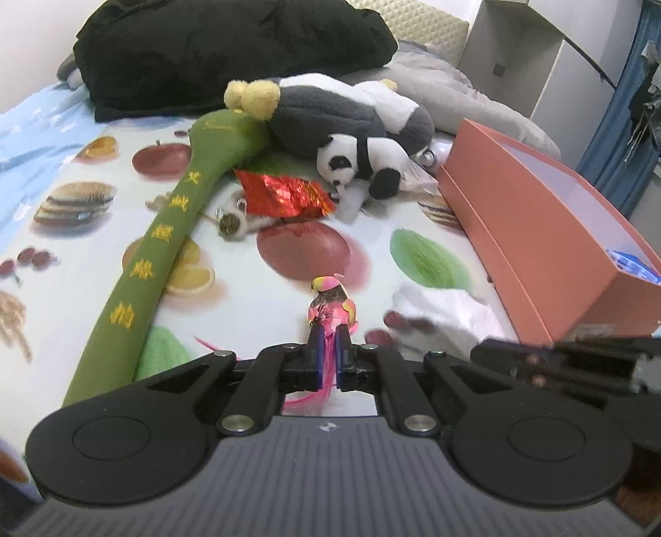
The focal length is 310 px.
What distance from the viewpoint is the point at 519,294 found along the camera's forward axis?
260mm

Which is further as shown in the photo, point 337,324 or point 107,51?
point 107,51

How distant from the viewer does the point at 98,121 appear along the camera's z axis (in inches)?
14.76

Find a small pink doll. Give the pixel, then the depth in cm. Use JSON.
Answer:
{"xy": [331, 305], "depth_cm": 16.6}

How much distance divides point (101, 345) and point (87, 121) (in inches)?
18.70

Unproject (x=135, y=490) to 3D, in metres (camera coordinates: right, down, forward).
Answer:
(-0.034, 0.040, 0.034)

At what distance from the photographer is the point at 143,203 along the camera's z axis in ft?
0.86

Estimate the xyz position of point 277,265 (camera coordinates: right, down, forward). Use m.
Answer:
(-0.043, 0.004, 0.248)

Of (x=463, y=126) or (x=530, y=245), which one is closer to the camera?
(x=530, y=245)

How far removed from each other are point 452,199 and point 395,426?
40.5cm

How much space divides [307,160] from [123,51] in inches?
15.39

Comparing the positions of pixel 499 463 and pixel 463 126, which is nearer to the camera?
pixel 499 463

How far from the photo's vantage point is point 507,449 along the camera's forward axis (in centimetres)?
4.6

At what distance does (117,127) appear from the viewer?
36.4 cm

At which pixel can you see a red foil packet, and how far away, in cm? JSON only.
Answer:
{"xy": [286, 194], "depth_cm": 29.8}

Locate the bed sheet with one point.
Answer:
[62,265]

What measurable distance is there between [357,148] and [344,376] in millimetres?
286

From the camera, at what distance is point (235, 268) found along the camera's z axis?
234 mm

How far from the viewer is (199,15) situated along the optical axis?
394 mm

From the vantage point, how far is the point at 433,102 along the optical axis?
0.60m
